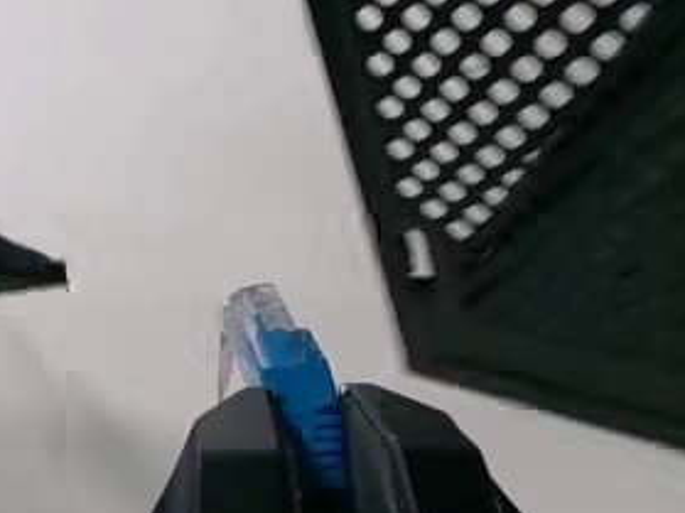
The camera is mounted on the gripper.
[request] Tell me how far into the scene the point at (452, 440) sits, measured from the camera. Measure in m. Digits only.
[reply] 0.081
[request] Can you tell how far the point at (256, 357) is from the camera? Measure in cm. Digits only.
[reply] 10.3
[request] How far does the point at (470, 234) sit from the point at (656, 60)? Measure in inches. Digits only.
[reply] 2.5
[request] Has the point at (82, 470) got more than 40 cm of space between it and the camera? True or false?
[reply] False.
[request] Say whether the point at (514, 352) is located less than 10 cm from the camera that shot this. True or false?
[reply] False.
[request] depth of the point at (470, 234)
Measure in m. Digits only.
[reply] 0.225
